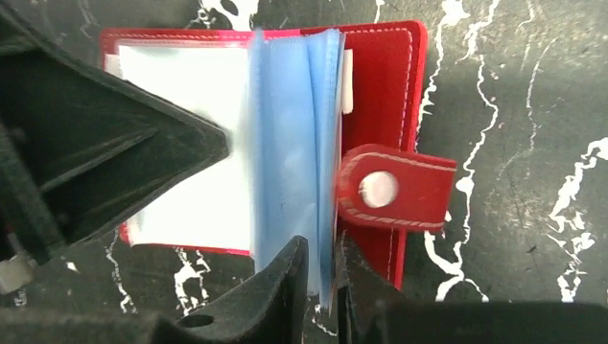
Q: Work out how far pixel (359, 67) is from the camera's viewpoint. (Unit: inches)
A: Around 6.0 in.
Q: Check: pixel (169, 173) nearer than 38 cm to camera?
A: yes
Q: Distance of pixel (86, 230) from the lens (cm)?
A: 14.6 cm.
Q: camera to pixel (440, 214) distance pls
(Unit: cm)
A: I'd say 13.6 cm.
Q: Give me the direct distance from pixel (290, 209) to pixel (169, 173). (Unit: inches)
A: Somewhere around 2.3 in.
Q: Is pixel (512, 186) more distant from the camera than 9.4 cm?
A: yes
